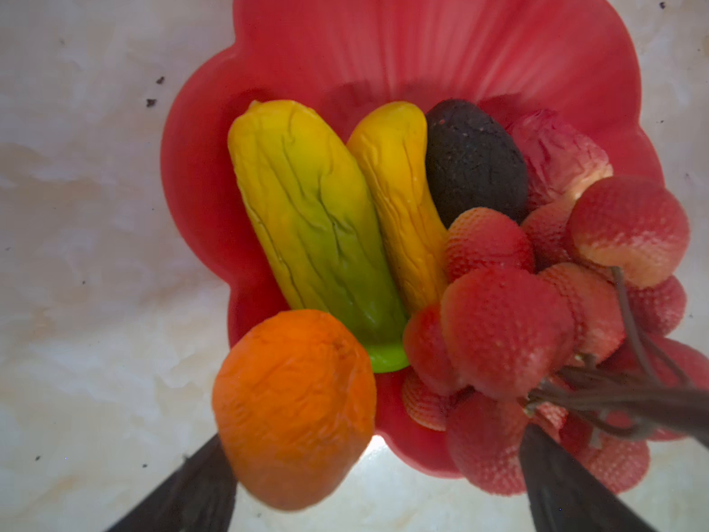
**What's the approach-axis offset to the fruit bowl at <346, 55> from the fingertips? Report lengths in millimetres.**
126

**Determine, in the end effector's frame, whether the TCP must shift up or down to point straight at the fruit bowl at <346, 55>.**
up

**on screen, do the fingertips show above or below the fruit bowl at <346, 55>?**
below

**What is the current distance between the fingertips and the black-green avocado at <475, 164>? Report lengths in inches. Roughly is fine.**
5

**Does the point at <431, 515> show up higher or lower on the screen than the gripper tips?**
lower

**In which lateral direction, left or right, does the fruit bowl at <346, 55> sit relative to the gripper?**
left

